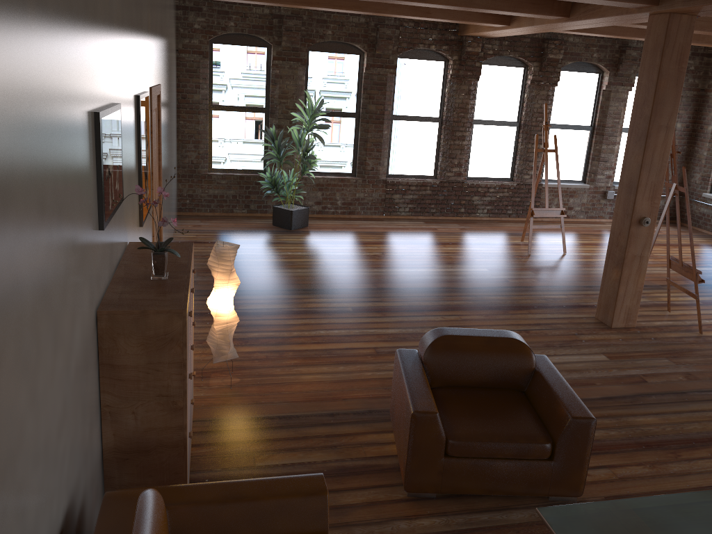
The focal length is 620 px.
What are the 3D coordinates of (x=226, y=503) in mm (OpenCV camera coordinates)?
(-548, 1121, 2603)

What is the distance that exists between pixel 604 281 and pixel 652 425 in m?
2.19

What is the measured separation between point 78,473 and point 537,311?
17.1 feet

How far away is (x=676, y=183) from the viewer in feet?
20.4

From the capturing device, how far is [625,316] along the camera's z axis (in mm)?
6350

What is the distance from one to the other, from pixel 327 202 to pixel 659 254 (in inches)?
208

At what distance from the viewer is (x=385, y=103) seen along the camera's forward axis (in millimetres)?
10125

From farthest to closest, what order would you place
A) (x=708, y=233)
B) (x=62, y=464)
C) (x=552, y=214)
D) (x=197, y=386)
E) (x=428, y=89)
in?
1. (x=708, y=233)
2. (x=428, y=89)
3. (x=552, y=214)
4. (x=197, y=386)
5. (x=62, y=464)

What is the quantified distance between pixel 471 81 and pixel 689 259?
4.40 metres

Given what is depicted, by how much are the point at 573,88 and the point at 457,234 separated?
364 cm

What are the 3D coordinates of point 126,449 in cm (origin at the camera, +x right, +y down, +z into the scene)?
(-114, 104, 305)

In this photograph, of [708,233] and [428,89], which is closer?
[428,89]

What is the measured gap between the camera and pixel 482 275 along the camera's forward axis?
7806 mm

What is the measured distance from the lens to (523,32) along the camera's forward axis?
8622mm

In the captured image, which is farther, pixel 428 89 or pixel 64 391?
pixel 428 89

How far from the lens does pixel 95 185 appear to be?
281cm

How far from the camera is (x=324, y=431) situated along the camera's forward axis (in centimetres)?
417

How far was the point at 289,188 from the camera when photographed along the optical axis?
9.58 m

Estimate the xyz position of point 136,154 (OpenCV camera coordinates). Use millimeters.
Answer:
(-1549, -597, 4350)

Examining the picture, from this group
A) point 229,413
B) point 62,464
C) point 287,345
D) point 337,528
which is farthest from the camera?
point 287,345

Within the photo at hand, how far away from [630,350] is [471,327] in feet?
4.91

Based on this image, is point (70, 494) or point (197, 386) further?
point (197, 386)

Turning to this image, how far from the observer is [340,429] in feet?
13.8
